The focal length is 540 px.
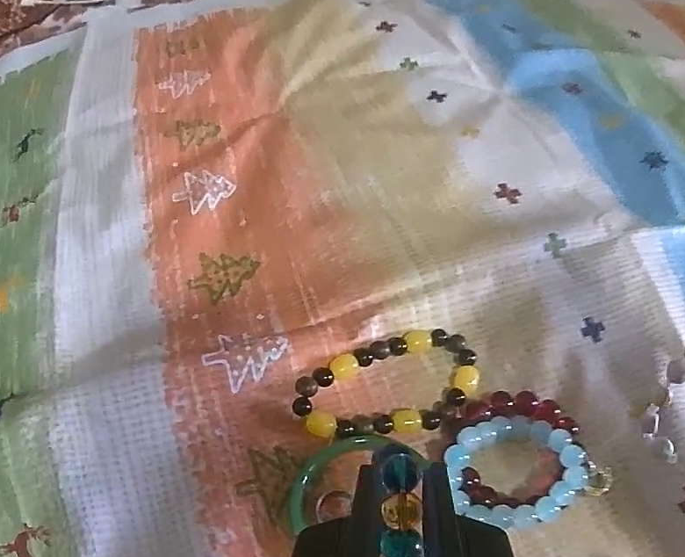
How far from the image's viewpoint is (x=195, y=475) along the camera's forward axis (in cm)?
23.2

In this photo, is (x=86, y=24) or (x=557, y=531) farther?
(x=86, y=24)

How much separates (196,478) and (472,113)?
12.68 inches

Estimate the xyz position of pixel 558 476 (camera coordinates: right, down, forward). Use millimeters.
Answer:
(105, 95, 235)

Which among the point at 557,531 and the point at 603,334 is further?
the point at 603,334

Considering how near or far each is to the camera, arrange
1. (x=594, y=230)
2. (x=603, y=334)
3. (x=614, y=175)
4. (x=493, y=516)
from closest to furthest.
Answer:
(x=493, y=516) < (x=603, y=334) < (x=594, y=230) < (x=614, y=175)

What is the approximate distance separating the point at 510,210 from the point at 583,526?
200 mm

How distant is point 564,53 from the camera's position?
47.5cm

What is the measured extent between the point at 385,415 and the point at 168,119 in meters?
0.280

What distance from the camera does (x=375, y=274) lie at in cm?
29.8

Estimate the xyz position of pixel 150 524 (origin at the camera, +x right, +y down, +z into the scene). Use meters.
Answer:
(-0.090, 0.108, 0.215)

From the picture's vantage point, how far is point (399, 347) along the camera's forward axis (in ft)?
0.899

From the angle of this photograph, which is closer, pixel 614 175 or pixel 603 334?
pixel 603 334

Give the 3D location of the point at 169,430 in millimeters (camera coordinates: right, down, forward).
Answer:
(-85, 71, 244)

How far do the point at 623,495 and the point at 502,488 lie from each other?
0.065m

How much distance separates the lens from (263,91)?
41.3 centimetres

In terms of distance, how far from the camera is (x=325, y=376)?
10.35 inches

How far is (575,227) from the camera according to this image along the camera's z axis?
0.318 meters

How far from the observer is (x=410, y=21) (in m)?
0.488

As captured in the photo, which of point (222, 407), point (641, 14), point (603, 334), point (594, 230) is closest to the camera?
point (222, 407)

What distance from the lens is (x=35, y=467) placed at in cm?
22.2

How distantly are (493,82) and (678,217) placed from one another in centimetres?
19.3

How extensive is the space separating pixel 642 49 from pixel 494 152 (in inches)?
12.96
